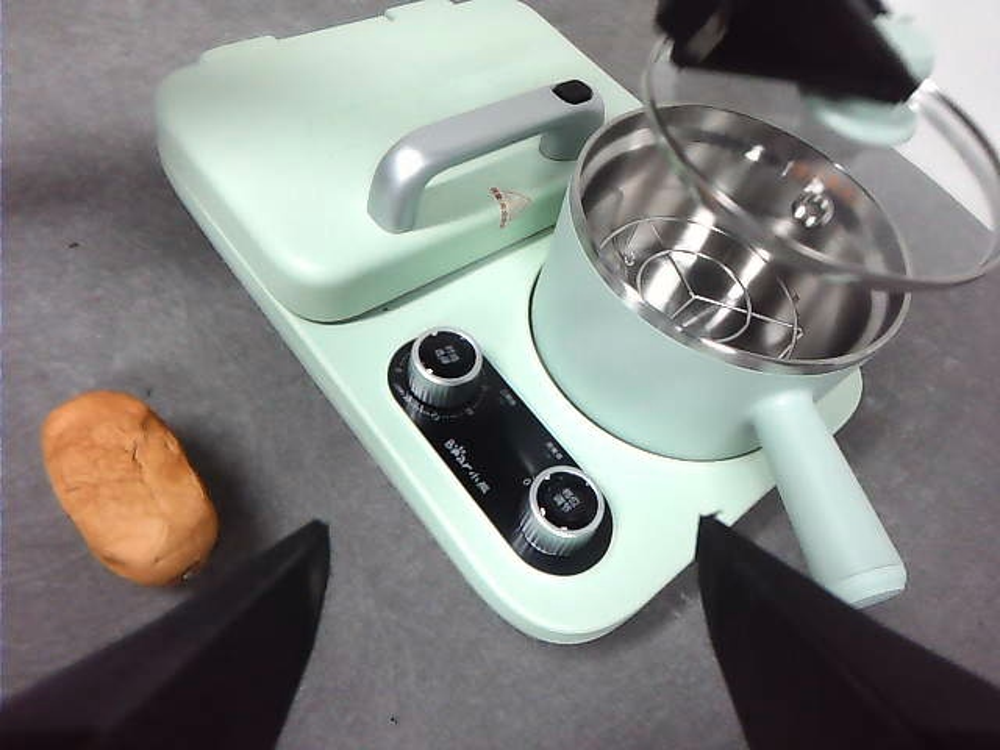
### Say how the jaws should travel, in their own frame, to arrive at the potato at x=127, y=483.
Left: 158 mm; down: 75 mm; forward: 150 mm.

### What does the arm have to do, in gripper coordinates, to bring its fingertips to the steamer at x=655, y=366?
Right: 59 mm; down: 31 mm; forward: 169 mm.

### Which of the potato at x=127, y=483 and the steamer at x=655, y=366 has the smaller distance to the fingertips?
The steamer.

